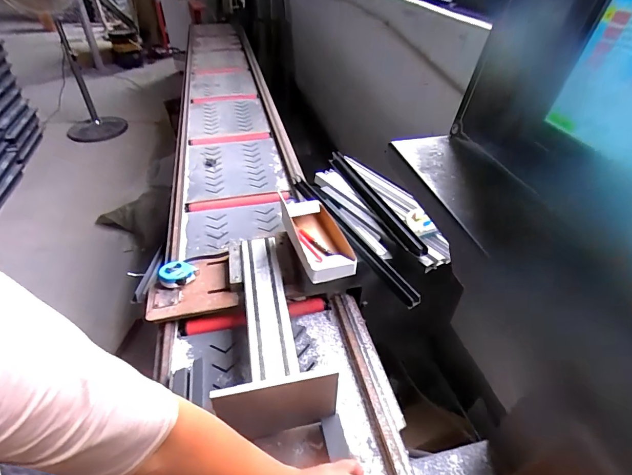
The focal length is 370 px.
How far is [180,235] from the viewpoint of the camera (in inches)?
40.65

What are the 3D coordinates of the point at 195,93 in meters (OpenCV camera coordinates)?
(-0.654, -0.782, 2.024)

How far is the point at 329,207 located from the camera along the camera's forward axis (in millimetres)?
933

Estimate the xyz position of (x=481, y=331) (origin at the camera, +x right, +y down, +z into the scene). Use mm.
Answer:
(473, 268, 1065)

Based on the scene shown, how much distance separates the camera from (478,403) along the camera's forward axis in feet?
3.801

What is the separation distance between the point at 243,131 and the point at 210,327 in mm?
1029

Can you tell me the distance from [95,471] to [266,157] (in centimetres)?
120.1

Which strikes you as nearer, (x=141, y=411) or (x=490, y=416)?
(x=141, y=411)

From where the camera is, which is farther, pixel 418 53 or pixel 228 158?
pixel 418 53

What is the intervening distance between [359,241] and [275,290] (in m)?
0.204

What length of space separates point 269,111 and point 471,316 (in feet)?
4.199

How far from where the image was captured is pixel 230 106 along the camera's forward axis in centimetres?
170.0

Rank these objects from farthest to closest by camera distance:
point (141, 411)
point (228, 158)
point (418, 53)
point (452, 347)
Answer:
point (418, 53) → point (228, 158) → point (452, 347) → point (141, 411)

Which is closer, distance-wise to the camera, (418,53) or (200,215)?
(200,215)

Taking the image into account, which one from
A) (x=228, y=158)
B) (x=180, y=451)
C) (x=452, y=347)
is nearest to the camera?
(x=180, y=451)

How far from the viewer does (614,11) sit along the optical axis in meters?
0.232

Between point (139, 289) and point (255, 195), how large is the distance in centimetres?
47.9

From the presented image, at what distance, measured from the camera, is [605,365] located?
0.942 meters

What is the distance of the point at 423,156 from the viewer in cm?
36.6

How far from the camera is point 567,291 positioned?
90.0cm

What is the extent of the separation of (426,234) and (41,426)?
0.717 m

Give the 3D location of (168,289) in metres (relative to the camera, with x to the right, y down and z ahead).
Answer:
(-0.320, 0.113, 0.806)

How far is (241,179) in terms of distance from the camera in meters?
1.281
